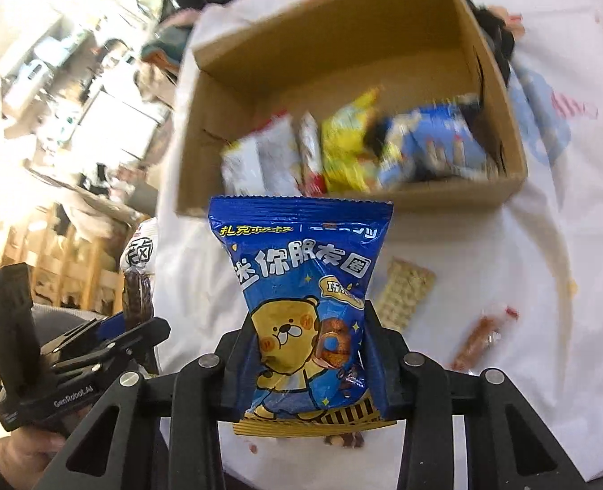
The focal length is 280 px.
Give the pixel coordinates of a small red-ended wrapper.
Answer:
(480, 336)

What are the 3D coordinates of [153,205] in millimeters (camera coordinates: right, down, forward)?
(-953, -248, 1582)

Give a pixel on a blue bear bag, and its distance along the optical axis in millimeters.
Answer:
(305, 289), 93 millimeters

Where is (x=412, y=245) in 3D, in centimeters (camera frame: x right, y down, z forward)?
(8.7, 0.1, 20.4)

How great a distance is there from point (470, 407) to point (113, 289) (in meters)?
1.928

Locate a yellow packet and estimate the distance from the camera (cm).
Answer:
(346, 150), 20.0 cm

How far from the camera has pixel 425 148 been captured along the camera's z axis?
165 millimetres

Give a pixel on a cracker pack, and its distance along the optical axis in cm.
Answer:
(405, 294), 19.4 cm

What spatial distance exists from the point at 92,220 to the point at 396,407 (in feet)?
5.238

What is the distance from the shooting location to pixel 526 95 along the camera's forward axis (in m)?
0.166

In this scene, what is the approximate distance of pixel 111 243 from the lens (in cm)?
143.7

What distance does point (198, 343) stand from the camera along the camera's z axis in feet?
1.020

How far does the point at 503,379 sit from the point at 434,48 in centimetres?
29.7

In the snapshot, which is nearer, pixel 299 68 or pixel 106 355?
pixel 106 355

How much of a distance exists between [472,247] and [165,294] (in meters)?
0.393

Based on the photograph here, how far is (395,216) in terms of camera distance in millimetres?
219

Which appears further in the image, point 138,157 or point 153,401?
point 138,157

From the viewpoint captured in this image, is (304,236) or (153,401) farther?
(304,236)

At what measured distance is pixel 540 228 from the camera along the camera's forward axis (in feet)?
0.470

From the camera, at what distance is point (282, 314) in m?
0.094

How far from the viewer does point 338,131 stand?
7.89 inches

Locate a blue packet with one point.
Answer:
(434, 147)
